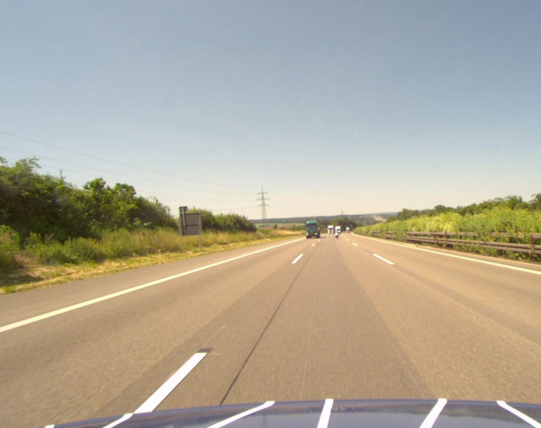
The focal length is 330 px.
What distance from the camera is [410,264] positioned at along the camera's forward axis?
553 inches

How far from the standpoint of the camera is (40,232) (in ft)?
65.2

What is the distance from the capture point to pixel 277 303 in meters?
7.76

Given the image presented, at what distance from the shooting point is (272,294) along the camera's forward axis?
8.94 meters

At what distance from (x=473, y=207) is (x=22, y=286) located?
267ft

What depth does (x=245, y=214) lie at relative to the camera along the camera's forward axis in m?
60.5

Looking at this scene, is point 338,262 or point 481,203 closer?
point 338,262

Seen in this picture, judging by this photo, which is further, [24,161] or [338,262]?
[24,161]

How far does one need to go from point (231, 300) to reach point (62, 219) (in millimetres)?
16715

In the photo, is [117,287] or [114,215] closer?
[117,287]

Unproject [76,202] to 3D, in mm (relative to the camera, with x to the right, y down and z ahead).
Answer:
(-12346, -646, 24936)

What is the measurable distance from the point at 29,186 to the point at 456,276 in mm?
21527

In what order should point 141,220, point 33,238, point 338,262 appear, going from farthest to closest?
point 141,220 → point 33,238 → point 338,262

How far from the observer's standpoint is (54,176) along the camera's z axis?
75.2ft

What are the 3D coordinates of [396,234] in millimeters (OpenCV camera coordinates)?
(14141, 2275, 34927)

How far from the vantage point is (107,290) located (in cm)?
1146

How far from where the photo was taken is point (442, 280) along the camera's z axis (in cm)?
955

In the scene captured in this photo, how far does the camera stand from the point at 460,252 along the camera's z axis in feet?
54.9

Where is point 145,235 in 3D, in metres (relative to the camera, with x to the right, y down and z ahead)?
(-9.12, 1.78, 27.76)

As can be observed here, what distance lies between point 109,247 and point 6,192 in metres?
5.28

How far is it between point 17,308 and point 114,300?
2071 millimetres

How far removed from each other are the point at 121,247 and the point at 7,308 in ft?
44.3

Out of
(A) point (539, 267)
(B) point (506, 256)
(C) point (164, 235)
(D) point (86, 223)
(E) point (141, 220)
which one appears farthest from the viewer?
(E) point (141, 220)
